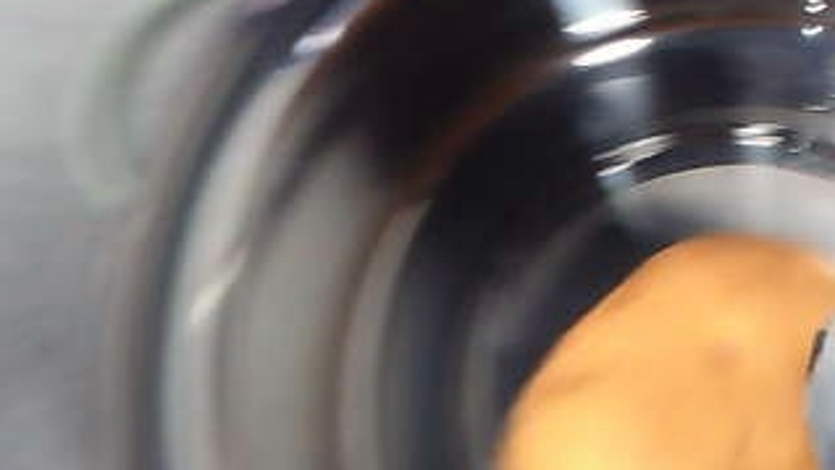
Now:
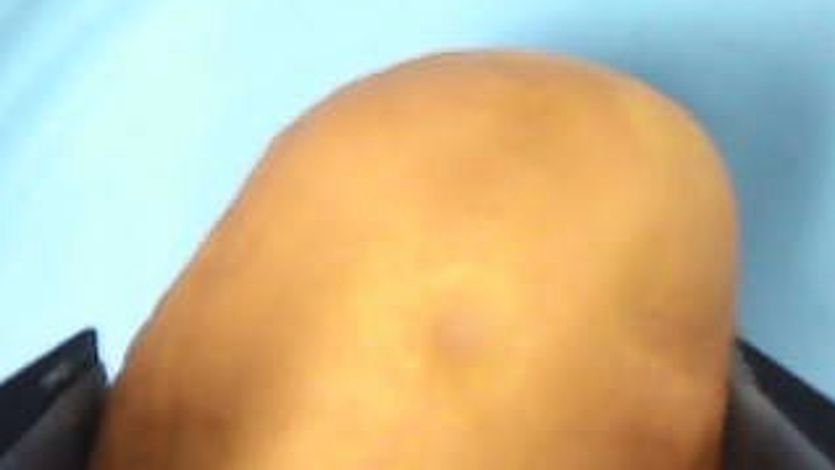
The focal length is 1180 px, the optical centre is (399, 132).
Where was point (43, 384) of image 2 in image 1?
on the gripper
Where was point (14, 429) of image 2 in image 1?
on the gripper
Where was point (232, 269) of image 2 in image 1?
moved
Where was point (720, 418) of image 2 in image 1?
on the gripper
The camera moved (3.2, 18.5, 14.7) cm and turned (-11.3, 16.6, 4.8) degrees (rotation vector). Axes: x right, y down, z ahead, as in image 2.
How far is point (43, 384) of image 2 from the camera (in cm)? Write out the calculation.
In image 1: it moves with the camera, so can't triangulate
Depth ≈ 11.3 cm
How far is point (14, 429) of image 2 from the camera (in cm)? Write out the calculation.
In image 1: it moves with the camera, so can't triangulate
Depth ≈ 10.4 cm
